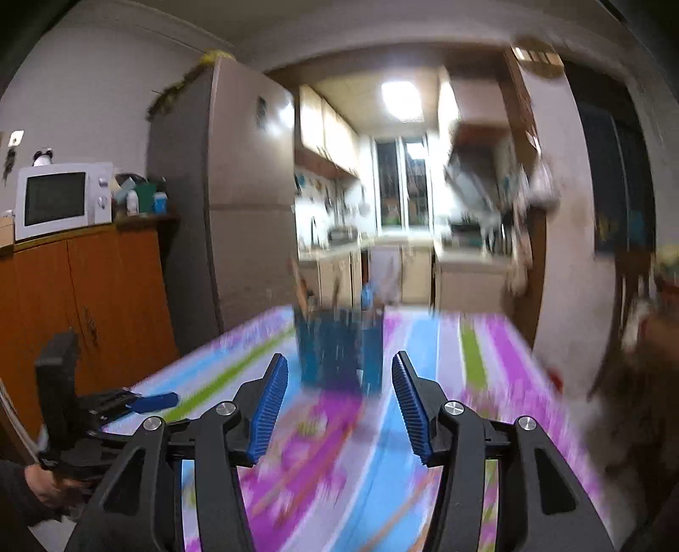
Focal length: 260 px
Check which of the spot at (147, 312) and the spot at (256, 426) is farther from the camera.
the spot at (147, 312)

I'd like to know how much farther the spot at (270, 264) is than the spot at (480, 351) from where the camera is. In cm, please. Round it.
65 cm

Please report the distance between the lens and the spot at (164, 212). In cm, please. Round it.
83 cm

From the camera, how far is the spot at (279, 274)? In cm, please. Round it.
121 cm

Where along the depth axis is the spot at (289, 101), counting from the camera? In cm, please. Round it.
113 cm

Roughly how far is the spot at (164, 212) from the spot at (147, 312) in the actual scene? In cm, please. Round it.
40 cm

